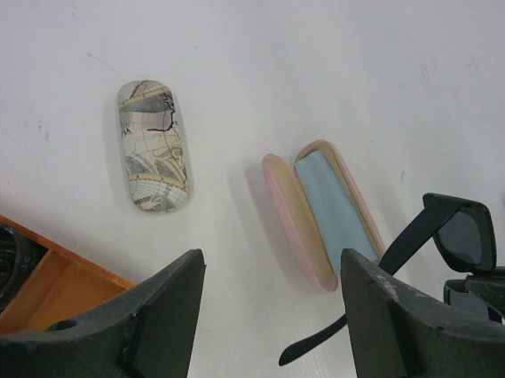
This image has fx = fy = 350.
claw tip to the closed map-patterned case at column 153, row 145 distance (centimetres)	26.1
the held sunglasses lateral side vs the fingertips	right
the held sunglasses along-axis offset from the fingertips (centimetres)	5.0
